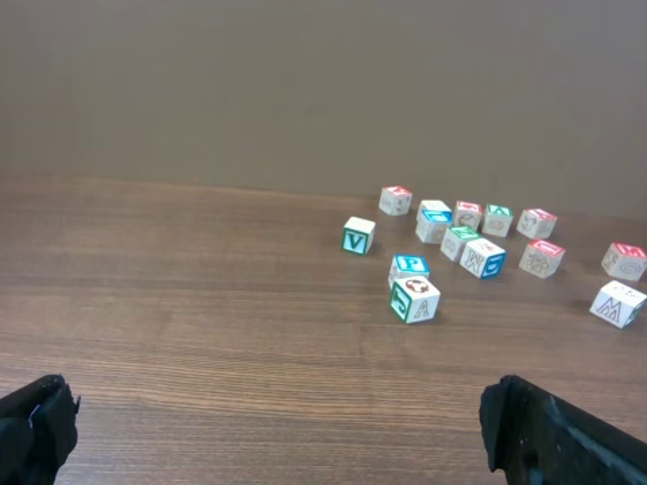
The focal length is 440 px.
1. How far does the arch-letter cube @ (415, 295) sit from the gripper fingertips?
Around 0.305 metres, I'd say.
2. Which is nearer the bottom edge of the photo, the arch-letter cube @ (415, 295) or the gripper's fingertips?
The gripper's fingertips are nearer the bottom of the photo than the arch-letter cube @ (415, 295).
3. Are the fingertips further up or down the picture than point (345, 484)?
The fingertips are further up in the picture.
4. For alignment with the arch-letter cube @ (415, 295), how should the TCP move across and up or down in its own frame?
Move the gripper 0.113 metres to the right and 0.135 metres down.
